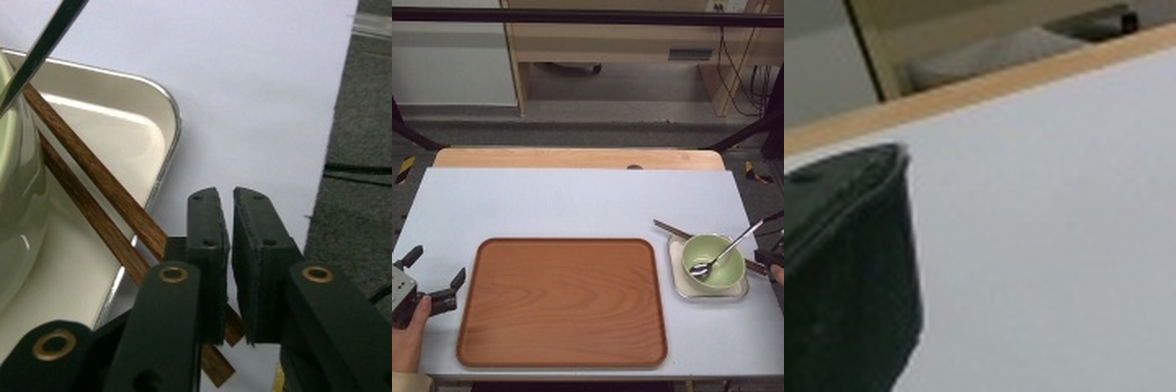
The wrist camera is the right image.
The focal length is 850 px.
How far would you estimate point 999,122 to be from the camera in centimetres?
40.4

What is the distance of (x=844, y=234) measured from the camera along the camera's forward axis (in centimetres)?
8.4

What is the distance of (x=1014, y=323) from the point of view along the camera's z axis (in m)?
0.268

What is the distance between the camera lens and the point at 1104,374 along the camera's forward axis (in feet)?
0.768

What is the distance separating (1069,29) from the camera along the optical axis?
2072mm

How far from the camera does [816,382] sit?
3.17 inches

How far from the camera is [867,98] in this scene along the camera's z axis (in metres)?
1.436

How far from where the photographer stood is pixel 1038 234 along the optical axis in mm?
308

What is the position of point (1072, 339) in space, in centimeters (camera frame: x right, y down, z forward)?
(2.8, 4.2, 25.1)

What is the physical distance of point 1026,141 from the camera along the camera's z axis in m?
0.377

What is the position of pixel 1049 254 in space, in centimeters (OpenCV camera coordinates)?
(2.4, 2.0, 29.4)
